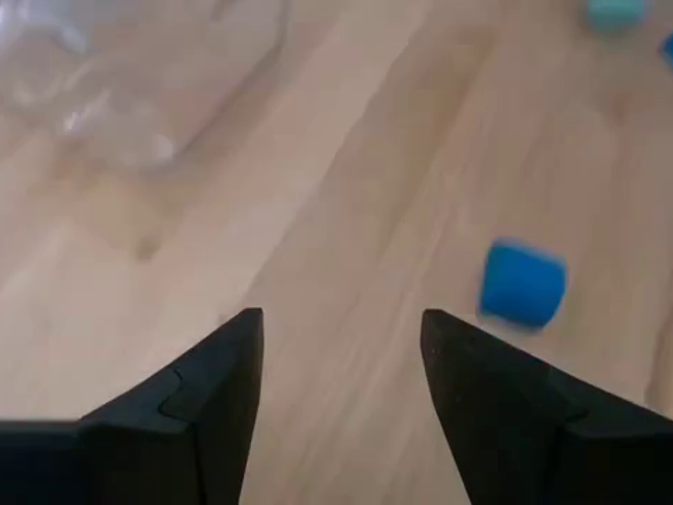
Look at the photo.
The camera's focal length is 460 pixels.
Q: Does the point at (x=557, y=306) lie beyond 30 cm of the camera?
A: no
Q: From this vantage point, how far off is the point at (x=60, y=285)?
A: 19.2 cm
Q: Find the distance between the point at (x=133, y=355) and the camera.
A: 18.6 cm
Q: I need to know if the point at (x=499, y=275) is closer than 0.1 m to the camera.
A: no
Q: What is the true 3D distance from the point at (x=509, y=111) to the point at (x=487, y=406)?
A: 24.1 cm
